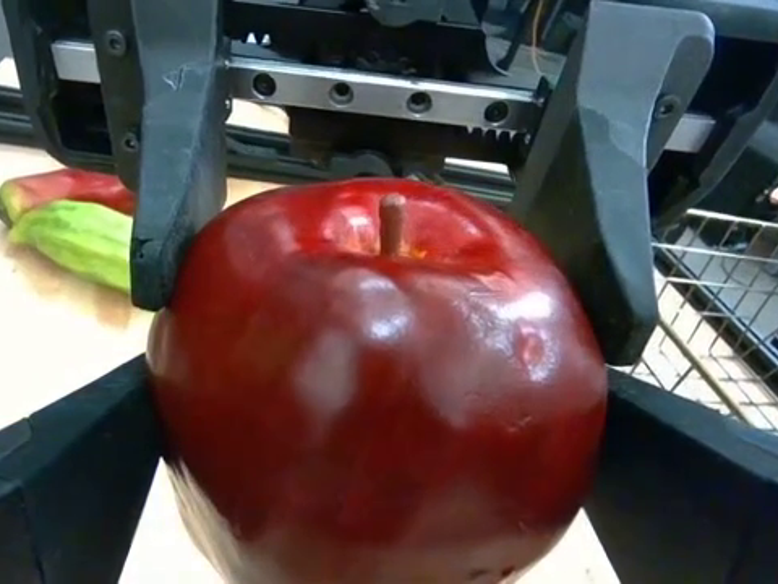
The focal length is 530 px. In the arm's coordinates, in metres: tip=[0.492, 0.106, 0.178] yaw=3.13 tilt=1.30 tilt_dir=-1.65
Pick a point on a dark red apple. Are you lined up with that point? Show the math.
Dark red apple: pixel (376, 362)
Spot straight below the gripper: (370, 378)
Error right in the image ~ -0.011 m
Error up in the image ~ -0.029 m, after correcting for the viewing angle (in raw pixels, the point is above the landing spot)
Image right, in the arm's axes = (cos(yaw), sin(yaw)) = (cos(3.13), sin(3.13)) = (-1.000, 0.012)
Image up, in the arm's axes = (-sin(yaw), cos(yaw)) = (-0.012, -1.000)
Move = error right * image right + error up * image up = -0.011 * (-1.000, 0.012) + (-0.029) * (-0.012, -1.000) = (0.011, 0.029) m
New position = tip + move = (0.492, 0.106) + (0.011, 0.029) = (0.503, 0.135) m
Distance to move = sqrt(0.011**2 + 0.029**2) = 0.031 m
Lined up (within 0.02 m)? 0.031 >= 0.02, so no
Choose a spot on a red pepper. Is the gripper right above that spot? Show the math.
Red pepper: pixel (31, 192)
Spot straight below the gripper: (370, 378)
Error right in the image ~ -0.188 m
Error up in the image ~ 0.257 m
Image right, in the arm's axes = (cos(yaw), sin(yaw)) = (cos(3.13), sin(3.13)) = (-1.000, 0.012)
Image up, in the arm's axes = (-sin(yaw), cos(yaw)) = (-0.012, -1.000)
Move = error right * image right + error up * image up = -0.188 * (-1.000, 0.012) + 0.257 * (-0.012, -1.000) = (0.185, -0.259) m
New position = tip + move = (0.492, 0.106) + (0.185, -0.259) = (0.677, -0.153) m
Distance to move = sqrt(0.185**2 + (-0.259)**2) = 0.318 m
Lined up (within 0.02 m)? 0.318 >= 0.02, so no
